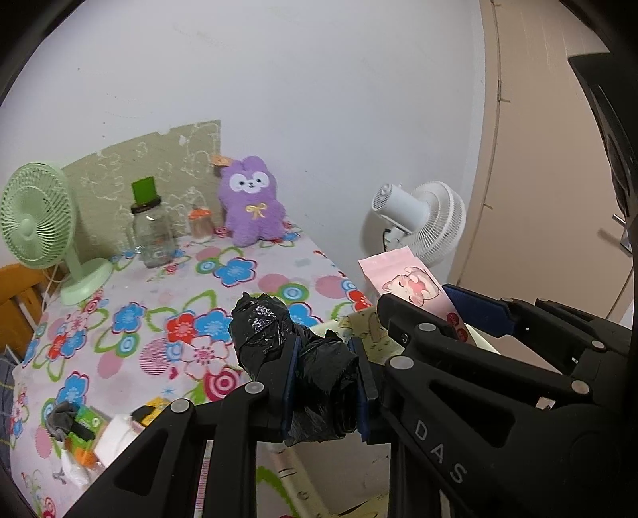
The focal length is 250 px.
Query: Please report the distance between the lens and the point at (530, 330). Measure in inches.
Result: Somewhere near 3.5 inches.
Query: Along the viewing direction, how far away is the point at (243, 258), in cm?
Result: Estimated at 47.4 centimeters.
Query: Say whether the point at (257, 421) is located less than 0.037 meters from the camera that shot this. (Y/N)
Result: N.
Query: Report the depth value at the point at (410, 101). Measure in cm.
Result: Depth: 62.8 centimeters.
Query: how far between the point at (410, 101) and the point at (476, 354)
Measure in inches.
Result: Roughly 34.5 inches in a straight line.
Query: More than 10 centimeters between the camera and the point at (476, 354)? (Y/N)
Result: N.
